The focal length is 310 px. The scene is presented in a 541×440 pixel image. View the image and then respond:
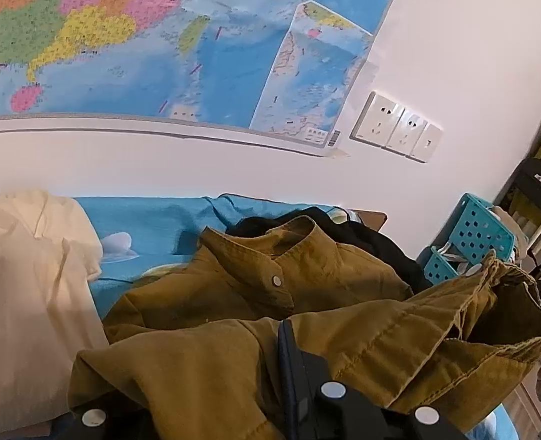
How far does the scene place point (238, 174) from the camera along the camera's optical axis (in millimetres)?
423

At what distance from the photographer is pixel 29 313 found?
15.4 centimetres

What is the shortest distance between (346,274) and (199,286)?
186 mm

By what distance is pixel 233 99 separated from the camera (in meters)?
0.345

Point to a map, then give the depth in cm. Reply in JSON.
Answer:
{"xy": [107, 12], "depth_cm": 21.5}

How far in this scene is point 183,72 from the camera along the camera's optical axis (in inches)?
11.63

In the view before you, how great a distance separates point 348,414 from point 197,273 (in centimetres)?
26.0

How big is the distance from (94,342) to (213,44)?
11.86 inches

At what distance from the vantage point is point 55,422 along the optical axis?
0.154 m

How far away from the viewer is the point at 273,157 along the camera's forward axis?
431 mm

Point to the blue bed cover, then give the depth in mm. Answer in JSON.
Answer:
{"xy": [145, 222], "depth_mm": 370}

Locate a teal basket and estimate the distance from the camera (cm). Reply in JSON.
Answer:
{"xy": [470, 237], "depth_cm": 79.7}

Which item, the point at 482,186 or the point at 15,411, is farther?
the point at 482,186

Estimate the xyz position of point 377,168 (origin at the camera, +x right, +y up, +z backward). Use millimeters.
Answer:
(199, 100, -548)

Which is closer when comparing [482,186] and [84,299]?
[84,299]

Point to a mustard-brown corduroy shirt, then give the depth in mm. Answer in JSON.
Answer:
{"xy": [257, 301], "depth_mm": 324}

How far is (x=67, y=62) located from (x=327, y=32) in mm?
298

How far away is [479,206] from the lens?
0.765 m

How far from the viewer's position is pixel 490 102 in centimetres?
57.6

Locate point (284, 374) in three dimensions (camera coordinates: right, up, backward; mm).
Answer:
(5, -46, -83)

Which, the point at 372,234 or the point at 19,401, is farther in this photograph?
the point at 372,234

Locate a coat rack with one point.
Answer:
(540, 229)
